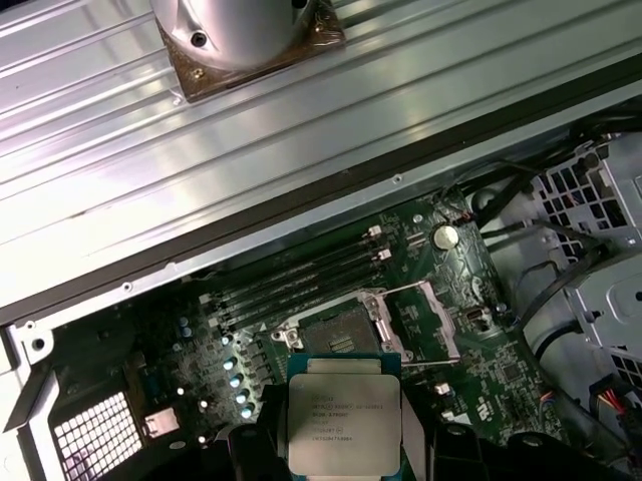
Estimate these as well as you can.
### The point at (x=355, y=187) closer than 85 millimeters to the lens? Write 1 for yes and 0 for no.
0

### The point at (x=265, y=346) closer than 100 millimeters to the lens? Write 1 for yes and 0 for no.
0

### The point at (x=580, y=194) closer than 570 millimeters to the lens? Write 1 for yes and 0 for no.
1

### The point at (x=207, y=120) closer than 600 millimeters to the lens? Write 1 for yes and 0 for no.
1

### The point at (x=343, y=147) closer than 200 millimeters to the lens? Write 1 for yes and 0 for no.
0

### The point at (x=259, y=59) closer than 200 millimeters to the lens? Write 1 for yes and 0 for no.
0

